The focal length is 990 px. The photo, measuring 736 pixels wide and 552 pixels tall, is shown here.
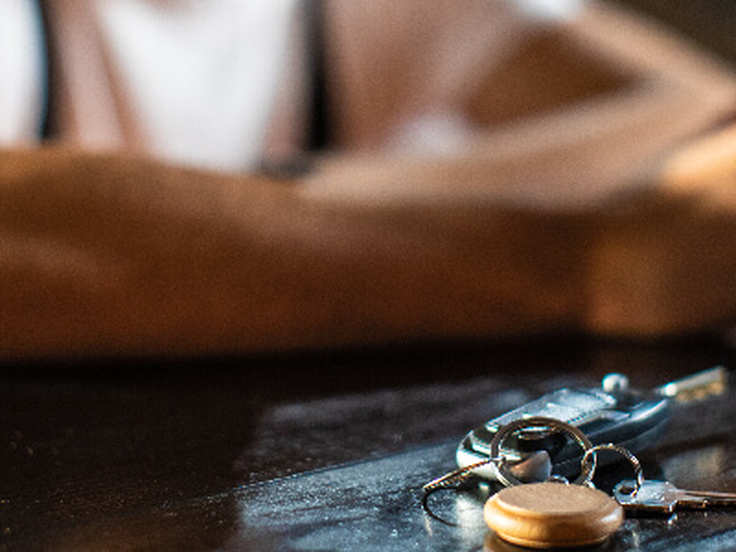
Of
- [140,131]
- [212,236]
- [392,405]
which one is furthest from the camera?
[140,131]

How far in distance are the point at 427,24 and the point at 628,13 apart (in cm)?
135

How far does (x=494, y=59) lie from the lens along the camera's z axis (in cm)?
155

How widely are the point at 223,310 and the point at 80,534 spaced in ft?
1.11

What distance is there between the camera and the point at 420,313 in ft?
2.46

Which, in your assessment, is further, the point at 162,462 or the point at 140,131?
the point at 140,131

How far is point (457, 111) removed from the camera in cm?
161

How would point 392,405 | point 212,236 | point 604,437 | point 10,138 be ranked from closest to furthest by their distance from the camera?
point 604,437, point 392,405, point 212,236, point 10,138

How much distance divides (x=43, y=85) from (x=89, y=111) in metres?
0.11

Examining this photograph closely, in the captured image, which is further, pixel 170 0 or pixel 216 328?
pixel 170 0

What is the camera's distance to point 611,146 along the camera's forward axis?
1.12 metres

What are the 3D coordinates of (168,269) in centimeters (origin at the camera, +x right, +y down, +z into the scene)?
(-14, 0, 71)

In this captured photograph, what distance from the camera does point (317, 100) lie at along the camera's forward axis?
1635 millimetres

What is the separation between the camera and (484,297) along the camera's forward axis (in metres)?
0.77

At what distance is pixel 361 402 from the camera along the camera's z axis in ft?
1.97

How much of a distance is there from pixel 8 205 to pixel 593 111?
779mm

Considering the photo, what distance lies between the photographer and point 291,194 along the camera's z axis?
749 mm

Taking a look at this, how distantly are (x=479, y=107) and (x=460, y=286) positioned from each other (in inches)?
34.8

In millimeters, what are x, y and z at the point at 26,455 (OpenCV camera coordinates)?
(-168, 88, 498)

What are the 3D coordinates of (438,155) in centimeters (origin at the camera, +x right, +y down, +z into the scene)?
(9, -15, 121)

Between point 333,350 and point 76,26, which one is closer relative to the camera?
point 333,350

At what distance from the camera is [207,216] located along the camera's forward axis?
0.71m

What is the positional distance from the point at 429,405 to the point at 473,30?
1070mm
